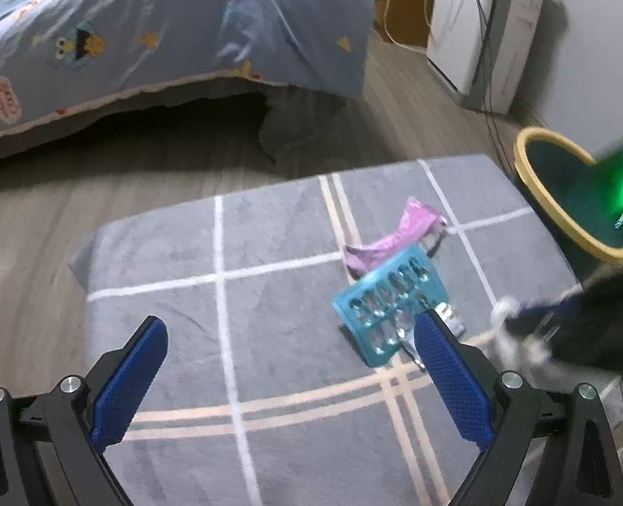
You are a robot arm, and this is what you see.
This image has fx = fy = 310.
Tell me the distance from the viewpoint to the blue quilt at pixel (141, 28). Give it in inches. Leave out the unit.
17.0
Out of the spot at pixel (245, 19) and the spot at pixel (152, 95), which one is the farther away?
spot at pixel (152, 95)
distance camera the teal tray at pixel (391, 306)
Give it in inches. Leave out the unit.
9.3
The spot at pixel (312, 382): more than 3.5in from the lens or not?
yes
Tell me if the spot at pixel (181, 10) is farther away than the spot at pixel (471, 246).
yes
